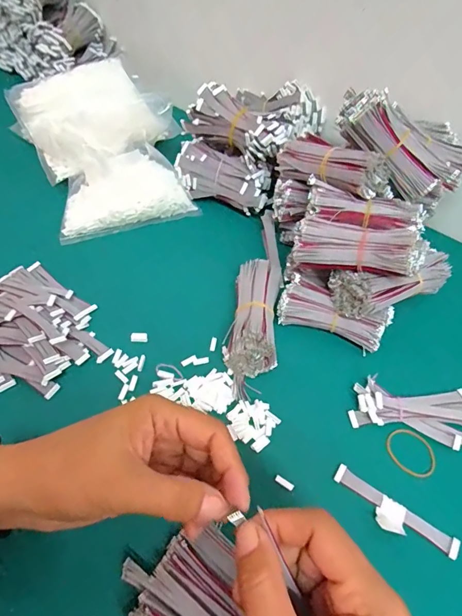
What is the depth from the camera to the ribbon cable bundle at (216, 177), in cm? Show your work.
Edge pixels: (174, 164), (267, 196)
Real span parallel to the image plane ~ 11.4 cm
Apparent span = sqrt((267 - 174)**2 + (196 - 164)**2) = 98 px
Focal length ~ 400 px
Distance from the camera = focal length * real span / apparent span = 400 * 11.4 / 98 = 46.5 cm
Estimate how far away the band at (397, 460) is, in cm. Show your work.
Edge pixels: (392, 431), (432, 475)
Real span parallel to the image plane ~ 4.6 cm
Apparent span = sqrt((432 - 392)**2 + (475 - 431)**2) = 59 px
Distance from the camera = focal length * real span / apparent span = 400 * 4.6 / 59 = 31.2 cm
